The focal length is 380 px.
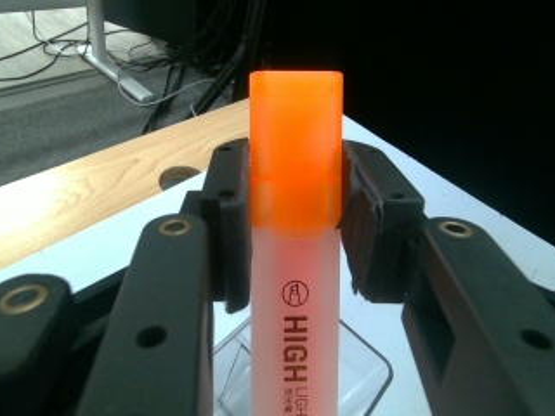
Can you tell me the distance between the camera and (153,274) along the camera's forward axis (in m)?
0.065

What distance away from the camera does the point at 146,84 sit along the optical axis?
1.646m

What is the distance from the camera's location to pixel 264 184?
3.97 inches

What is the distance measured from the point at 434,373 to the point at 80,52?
1.950 meters

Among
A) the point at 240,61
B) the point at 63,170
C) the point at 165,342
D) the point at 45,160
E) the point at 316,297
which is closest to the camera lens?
the point at 165,342

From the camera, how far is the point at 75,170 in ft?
1.159

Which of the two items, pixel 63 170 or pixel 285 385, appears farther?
pixel 63 170

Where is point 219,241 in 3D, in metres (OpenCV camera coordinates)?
(-0.013, 0.007, 0.082)

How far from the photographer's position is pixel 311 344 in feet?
0.344

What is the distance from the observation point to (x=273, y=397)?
0.349 ft

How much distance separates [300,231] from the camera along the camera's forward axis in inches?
4.01

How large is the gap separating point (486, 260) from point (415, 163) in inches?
16.99

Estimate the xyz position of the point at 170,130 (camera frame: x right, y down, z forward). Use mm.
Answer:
(-124, -90, 434)

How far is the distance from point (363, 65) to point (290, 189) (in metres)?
1.136

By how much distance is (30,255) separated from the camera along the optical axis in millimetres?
259

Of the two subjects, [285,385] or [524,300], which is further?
[285,385]

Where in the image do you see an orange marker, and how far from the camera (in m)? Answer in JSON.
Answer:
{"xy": [295, 252], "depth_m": 0.102}

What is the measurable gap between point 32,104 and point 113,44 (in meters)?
0.636
